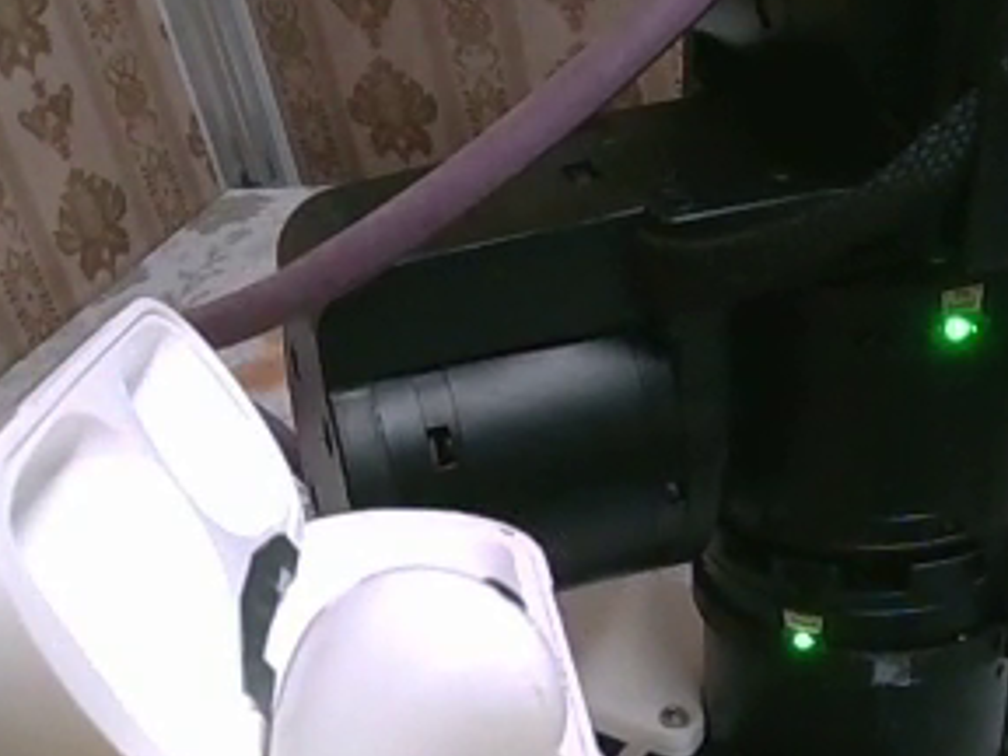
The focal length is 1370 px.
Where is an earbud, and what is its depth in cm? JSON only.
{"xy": [418, 719], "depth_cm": 6.7}
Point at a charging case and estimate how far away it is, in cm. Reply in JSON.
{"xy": [99, 589], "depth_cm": 6.9}
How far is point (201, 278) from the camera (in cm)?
80.9
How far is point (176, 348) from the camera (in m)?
0.100
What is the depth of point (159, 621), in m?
0.072
